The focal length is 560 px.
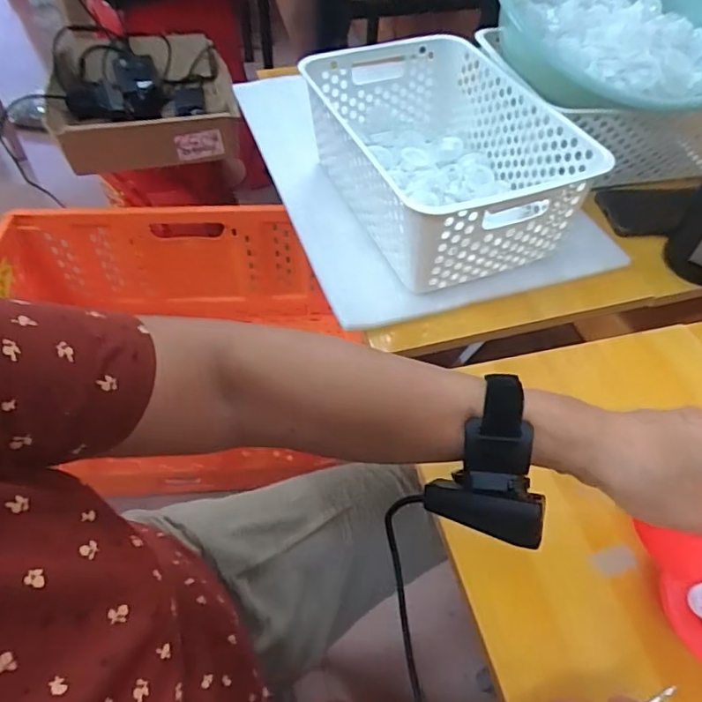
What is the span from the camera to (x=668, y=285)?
0.577m

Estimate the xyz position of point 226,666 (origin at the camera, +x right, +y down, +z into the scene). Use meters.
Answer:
(-0.076, 0.193, 0.341)

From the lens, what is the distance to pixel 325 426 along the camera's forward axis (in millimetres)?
317

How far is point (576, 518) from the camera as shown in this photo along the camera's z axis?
41.7 cm

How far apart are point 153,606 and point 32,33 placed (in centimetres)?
220.9

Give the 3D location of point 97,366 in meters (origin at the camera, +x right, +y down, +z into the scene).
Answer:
(-0.115, 0.007, 0.254)

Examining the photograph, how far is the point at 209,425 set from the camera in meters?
0.313

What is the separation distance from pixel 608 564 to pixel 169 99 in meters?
1.012

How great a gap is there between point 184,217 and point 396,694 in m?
0.806

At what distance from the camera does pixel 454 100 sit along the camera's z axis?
0.677 metres

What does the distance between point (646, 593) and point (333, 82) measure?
1.905 feet

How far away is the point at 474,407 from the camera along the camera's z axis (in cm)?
30.3

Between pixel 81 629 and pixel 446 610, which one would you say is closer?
pixel 81 629

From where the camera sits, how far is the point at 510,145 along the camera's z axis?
0.616m

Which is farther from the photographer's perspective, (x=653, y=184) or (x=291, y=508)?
(x=653, y=184)

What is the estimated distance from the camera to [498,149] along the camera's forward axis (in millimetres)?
632

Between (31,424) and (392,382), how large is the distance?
175 millimetres

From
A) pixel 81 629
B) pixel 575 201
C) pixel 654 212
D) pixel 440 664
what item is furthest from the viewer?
pixel 440 664

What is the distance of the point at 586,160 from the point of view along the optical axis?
527 millimetres

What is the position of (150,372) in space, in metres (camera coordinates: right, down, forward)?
(-0.097, 0.010, 0.271)

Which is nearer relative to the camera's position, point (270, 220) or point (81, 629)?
point (81, 629)

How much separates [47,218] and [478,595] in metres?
0.880

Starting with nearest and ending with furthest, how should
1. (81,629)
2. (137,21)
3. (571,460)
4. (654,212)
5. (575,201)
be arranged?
(81,629)
(571,460)
(575,201)
(654,212)
(137,21)
